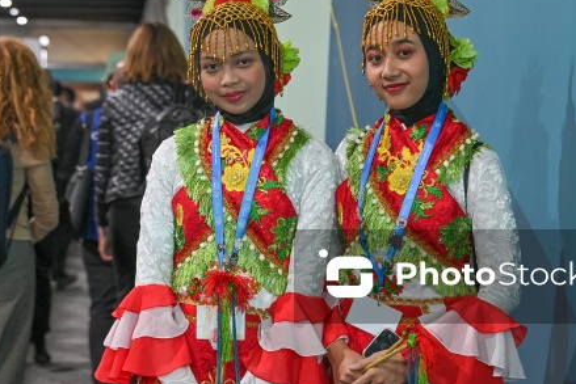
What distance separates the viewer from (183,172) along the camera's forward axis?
252cm

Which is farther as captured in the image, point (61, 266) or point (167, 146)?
point (61, 266)

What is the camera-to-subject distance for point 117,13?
676 inches

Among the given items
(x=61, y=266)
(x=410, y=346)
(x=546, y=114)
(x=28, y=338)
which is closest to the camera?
(x=410, y=346)

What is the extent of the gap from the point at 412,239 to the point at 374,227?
3.3 inches

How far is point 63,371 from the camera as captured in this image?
6297mm

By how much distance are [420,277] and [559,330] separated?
477 millimetres

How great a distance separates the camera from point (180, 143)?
8.42 feet

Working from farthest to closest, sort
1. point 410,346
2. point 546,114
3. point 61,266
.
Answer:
point 61,266, point 546,114, point 410,346

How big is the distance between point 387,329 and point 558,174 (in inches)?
23.7

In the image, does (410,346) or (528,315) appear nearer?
(410,346)

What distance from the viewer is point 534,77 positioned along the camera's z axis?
2.82 metres

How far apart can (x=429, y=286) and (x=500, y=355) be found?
215 mm

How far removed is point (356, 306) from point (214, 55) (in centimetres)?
61

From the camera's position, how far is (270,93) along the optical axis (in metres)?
2.58

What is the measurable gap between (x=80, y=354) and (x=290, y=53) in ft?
14.6

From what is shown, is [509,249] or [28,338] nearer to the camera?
[509,249]

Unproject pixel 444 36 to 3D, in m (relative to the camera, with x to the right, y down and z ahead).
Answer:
(0.33, -0.33, 2.48)

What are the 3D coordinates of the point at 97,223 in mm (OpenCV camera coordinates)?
(-769, 127, 4779)

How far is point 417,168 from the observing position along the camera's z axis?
2.41 m

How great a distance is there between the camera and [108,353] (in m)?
2.49

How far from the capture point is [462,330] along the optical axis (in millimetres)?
2337

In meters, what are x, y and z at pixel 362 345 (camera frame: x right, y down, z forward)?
(0.15, 0.31, 2.42)
